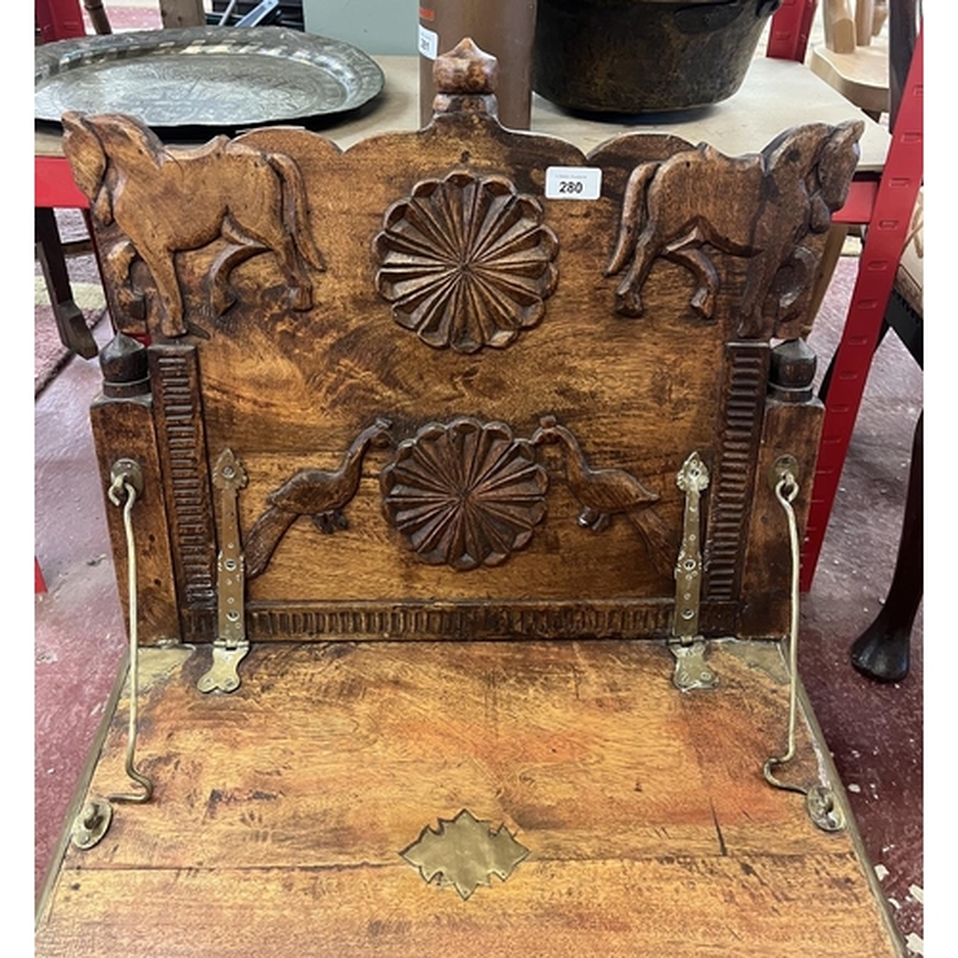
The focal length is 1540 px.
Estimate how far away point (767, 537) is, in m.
1.143
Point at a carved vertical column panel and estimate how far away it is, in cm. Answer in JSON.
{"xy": [184, 476], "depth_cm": 110.8}
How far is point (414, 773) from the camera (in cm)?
107.8
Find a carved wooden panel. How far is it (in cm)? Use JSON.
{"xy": [468, 401], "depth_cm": 109.6}
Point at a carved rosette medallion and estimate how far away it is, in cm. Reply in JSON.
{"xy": [466, 261], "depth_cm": 103.7}
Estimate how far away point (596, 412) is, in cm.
110.3
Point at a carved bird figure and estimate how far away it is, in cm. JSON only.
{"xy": [311, 499], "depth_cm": 111.8}
